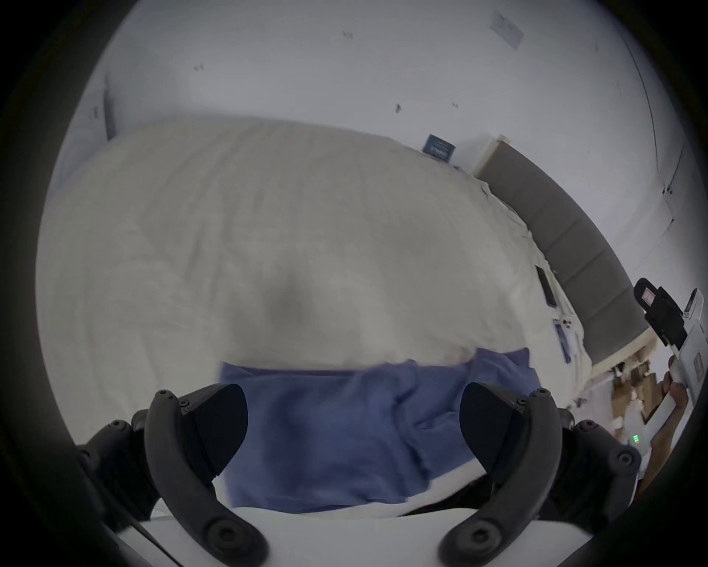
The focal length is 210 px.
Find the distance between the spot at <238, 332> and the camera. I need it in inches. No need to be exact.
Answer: 8 in
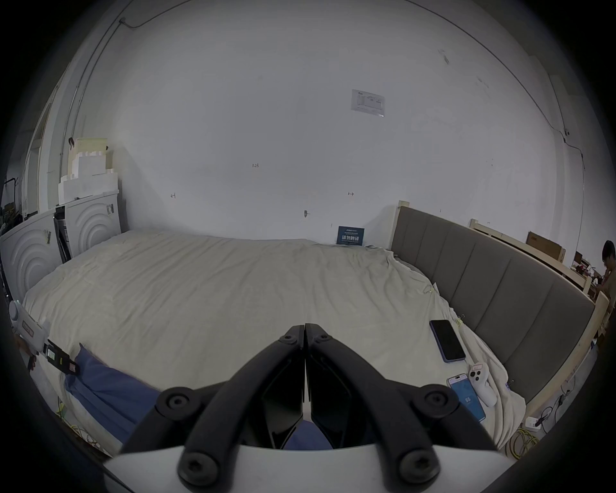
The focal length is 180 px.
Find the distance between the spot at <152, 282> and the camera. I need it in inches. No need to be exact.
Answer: 20 in
